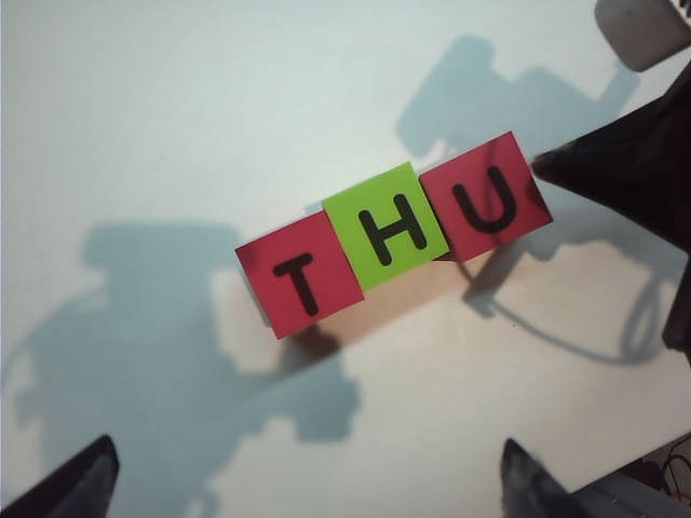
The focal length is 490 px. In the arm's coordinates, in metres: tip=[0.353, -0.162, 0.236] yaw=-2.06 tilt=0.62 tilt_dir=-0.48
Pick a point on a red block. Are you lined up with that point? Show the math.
Red block: pixel (303, 281)
Where the gripper would land, going straight down: (339, 361)
Gap right in the picture ~ -0.018 m
Gap up in the picture ~ 0.045 m
Picture right, in the arm's axes = (cos(yaw), sin(yaw)) = (cos(-2.06), sin(-2.06)) = (-0.470, -0.883)
Picture up, in the arm's axes = (-sin(yaw), cos(yaw)) = (0.883, -0.470)
Move = gap right * picture right + gap up * picture up = -0.018 * (-0.470, -0.883) + 0.045 * (0.883, -0.470) = (0.048, -0.005) m
Goal = tip + move = (0.353, -0.162) + (0.048, -0.005) = (0.401, -0.167) m
Length of the move = sqrt(0.048**2 + (-0.005)**2) = 0.048 m
Lined up (within 0.02 m)? 0.048 >= 0.02, so no
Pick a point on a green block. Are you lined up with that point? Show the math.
Green block: pixel (387, 205)
Where the gripper would land, going straight down: (339, 361)
Gap right in the picture ~ 0.024 m
Gap up in the picture ~ 0.084 m
Picture right, in the arm's axes = (cos(yaw), sin(yaw)) = (cos(-2.06), sin(-2.06)) = (-0.470, -0.883)
Picture up, in the arm's axes = (-sin(yaw), cos(yaw)) = (0.883, -0.470)
Move = gap right * picture right + gap up * picture up = 0.024 * (-0.470, -0.883) + 0.084 * (0.883, -0.470) = (0.063, -0.061) m
Goal = tip + move = (0.353, -0.162) + (0.063, -0.061) = (0.416, -0.223) m
Length of the move = sqrt(0.063**2 + (-0.061)**2) = 0.088 m
Lined up (within 0.02 m)? 0.088 >= 0.02, so no
